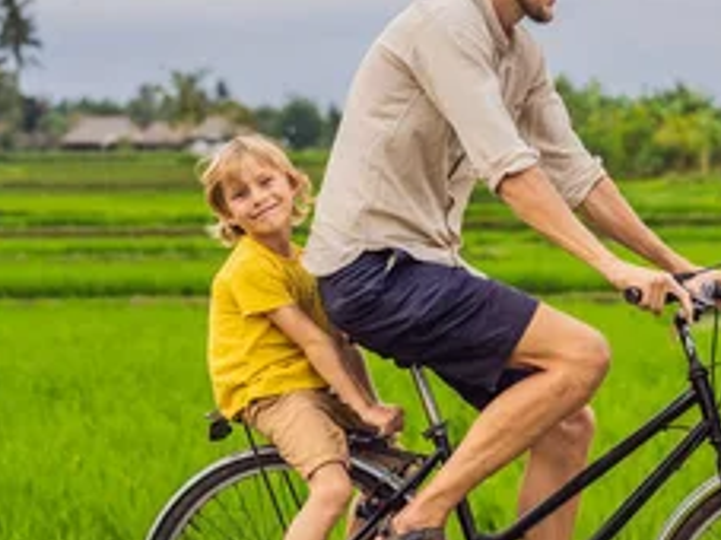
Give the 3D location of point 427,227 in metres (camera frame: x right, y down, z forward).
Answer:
(0.12, -0.08, 3.99)

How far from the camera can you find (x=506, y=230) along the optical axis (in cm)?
3884

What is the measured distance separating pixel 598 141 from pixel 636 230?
57.5 m

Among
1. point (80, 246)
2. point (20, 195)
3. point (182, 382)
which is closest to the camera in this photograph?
point (182, 382)

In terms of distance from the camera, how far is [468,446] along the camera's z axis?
3.99m

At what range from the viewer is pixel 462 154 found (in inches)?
161

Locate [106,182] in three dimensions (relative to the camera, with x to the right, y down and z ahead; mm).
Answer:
(-6179, -2130, 56176)

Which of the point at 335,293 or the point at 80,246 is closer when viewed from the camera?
the point at 335,293

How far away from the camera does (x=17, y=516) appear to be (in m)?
7.37

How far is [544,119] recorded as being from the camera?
13.5ft

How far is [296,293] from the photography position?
14.0 ft

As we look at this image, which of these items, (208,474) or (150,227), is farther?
(150,227)

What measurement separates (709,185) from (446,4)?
5078 centimetres

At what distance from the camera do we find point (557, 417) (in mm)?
3949

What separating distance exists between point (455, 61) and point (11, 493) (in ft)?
15.0

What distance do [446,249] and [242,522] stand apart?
76 cm

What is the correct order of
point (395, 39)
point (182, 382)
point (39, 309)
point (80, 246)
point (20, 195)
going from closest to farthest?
point (395, 39) → point (182, 382) → point (39, 309) → point (80, 246) → point (20, 195)

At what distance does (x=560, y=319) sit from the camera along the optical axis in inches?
155

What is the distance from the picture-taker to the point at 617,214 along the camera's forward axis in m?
4.13

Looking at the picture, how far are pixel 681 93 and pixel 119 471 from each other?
64.6m

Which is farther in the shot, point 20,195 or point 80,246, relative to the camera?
point 20,195

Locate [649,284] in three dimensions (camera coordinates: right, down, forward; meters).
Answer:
(0.48, 0.02, 3.74)

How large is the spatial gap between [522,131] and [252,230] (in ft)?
1.76
